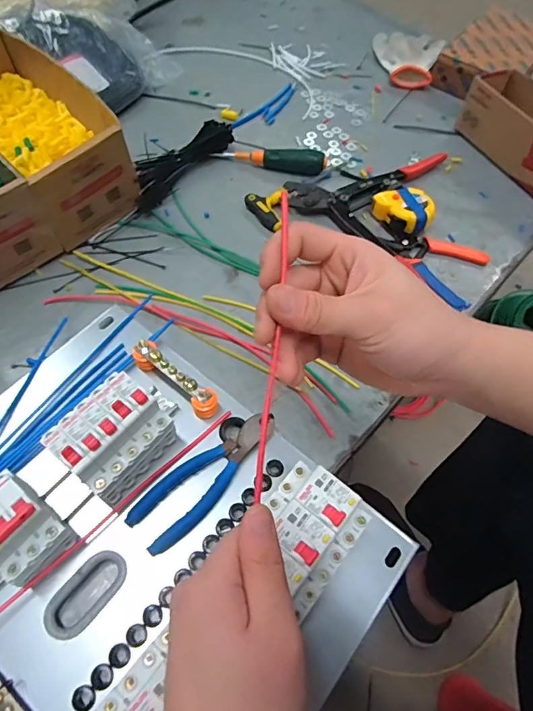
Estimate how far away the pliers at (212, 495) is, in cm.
43.8
